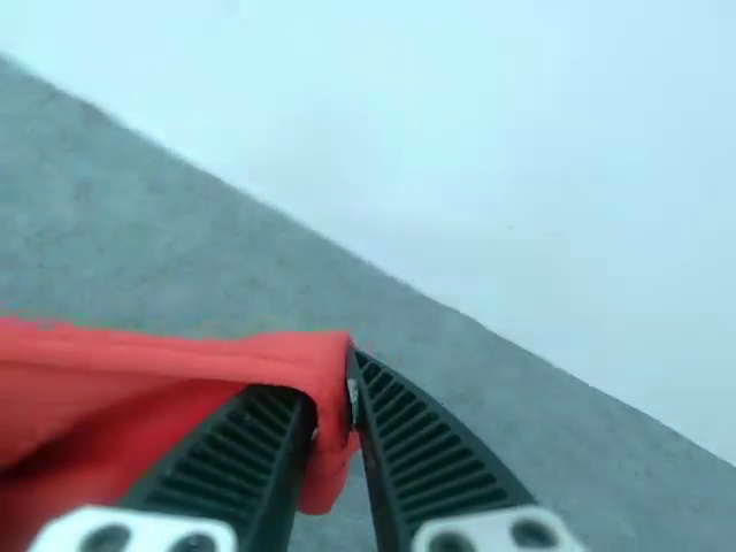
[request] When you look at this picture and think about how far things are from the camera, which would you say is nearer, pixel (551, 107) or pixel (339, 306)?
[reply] pixel (551, 107)
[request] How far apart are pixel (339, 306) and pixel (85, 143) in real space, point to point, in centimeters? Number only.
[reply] 27.6
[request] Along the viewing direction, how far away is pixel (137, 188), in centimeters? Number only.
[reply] 46.8
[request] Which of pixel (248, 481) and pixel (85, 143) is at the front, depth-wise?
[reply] pixel (248, 481)
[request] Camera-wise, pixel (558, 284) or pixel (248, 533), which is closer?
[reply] pixel (248, 533)
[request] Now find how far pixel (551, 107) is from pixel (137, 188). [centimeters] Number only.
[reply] 35.5
